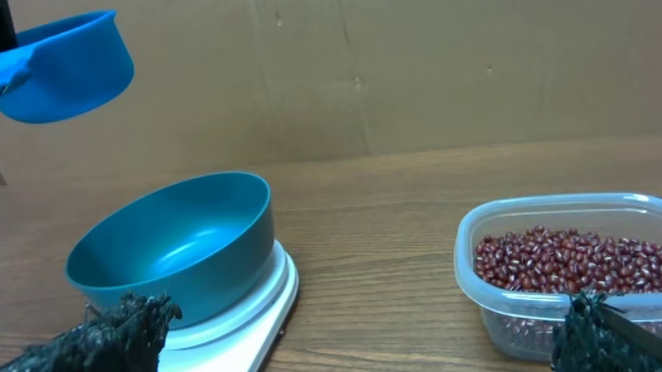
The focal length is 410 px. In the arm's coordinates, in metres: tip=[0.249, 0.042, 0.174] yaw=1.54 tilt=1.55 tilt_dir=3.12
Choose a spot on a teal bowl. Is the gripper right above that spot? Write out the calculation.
Teal bowl: pixel (182, 246)
Going straight down, the gripper lands: below the image
Error right in the image ≈ -0.217 m
Error up in the image ≈ 0.262 m
Image right, in the arm's axes = (cos(yaw), sin(yaw)) = (cos(1.54), sin(1.54)) = (0.031, 1.000)
Image up, in the arm's axes = (-sin(yaw), cos(yaw)) = (-1.000, 0.031)
Move = error right × image right + error up × image up = -0.217 × (0.031, 1.000) + 0.262 × (-1.000, 0.031) = (-0.269, -0.209) m
Goal = tip + move = (0.249, 0.042) + (-0.269, -0.209) = (-0.020, -0.167) m
Distance to move = √((-0.269)² + (-0.209)²) = 0.341 m
Lined up (within 0.02 m)? 0.341 ≥ 0.02, so no
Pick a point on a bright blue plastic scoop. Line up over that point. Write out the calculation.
Bright blue plastic scoop: pixel (47, 81)
Going straight down, the gripper lands: below the image
Error right in the image ≈ -0.179 m
Error up in the image ≈ 0.158 m
Image right, in the arm's axes = (cos(yaw), sin(yaw)) = (cos(1.54), sin(1.54)) = (0.031, 1.000)
Image up, in the arm's axes = (-sin(yaw), cos(yaw)) = (-1.000, 0.031)
Move = error right × image right + error up × image up = -0.179 × (0.031, 1.000) + 0.158 × (-1.000, 0.031) = (-0.164, -0.174) m
Goal = tip + move = (0.249, 0.042) + (-0.164, -0.174) = (0.085, -0.132) m
Distance to move = √((-0.164)² + (-0.174)²) = 0.239 m
Lined up already (within 0.02 m)? 0.239 ≥ 0.02, so no
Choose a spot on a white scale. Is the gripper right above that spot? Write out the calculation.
White scale: pixel (214, 352)
Going straight down, the gripper lands: below the image
Error right in the image ≈ -0.149 m
Error up in the image ≈ 0.145 m
Image right, in the arm's axes = (cos(yaw), sin(yaw)) = (cos(1.54), sin(1.54)) = (0.031, 1.000)
Image up, in the arm's axes = (-sin(yaw), cos(yaw)) = (-1.000, 0.031)
Move = error right × image right + error up × image up = -0.149 × (0.031, 1.000) + 0.145 × (-1.000, 0.031) = (-0.150, -0.145) m
Goal = tip + move = (0.249, 0.042) + (-0.150, -0.145) = (0.099, -0.103) m
Distance to move = √((-0.150)² + (-0.145)²) = 0.209 m
Lined up (within 0.02 m)? 0.209 ≥ 0.02, so no
